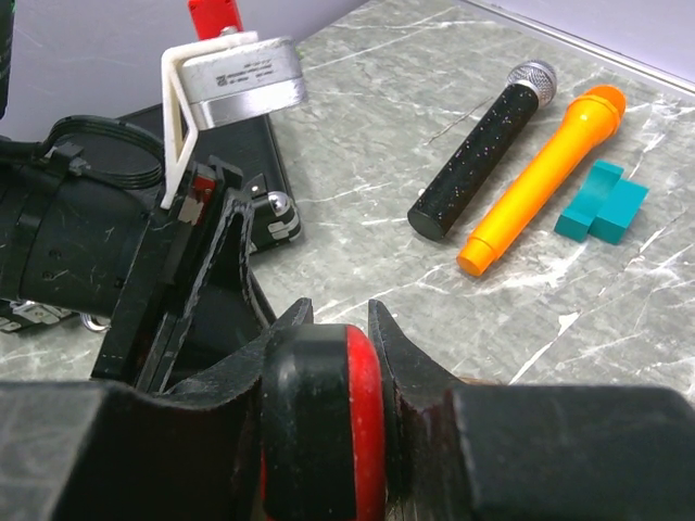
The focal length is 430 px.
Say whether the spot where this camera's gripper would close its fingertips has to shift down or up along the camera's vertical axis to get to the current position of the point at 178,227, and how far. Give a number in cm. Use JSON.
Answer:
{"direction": "up", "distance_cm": 3.0}

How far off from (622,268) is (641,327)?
52 mm

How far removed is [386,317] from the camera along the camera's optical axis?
0.128 m

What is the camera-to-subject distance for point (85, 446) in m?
0.033

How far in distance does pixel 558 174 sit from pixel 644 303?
0.127 meters

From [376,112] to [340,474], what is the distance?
47.6 cm

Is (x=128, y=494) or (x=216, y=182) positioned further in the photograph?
(x=216, y=182)

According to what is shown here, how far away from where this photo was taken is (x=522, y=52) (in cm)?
51.8

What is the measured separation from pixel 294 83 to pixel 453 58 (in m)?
0.450

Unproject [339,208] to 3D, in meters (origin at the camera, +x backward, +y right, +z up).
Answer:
(-0.431, -0.016, 0.049)

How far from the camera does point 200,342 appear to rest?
187mm

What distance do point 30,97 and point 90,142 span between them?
4.07 inches

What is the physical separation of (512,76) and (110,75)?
465 millimetres

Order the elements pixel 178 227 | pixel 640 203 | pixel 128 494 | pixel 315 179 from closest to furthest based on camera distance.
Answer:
pixel 128 494 < pixel 178 227 < pixel 640 203 < pixel 315 179

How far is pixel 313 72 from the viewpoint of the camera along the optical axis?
0.562 m

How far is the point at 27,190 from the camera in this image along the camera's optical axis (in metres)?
0.153

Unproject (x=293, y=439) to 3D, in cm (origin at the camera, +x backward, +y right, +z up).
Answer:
(-7.3, -1.1, -3.1)

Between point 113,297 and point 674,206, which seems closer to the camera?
point 113,297

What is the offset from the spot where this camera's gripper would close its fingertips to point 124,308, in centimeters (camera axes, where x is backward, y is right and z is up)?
(-1.1, -8.2, -0.1)

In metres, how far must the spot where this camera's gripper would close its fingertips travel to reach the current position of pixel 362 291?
0.228

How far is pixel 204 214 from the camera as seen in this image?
0.168m

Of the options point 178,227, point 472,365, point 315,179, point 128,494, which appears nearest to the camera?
point 128,494

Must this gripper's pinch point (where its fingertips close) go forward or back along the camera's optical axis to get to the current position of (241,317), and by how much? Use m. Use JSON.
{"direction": "forward", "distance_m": 0.040}

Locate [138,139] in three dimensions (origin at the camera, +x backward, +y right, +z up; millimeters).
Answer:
(-157, -80, 44)

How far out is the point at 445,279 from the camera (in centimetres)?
37.0

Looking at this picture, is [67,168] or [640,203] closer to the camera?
[67,168]

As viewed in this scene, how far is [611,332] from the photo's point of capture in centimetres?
32.4
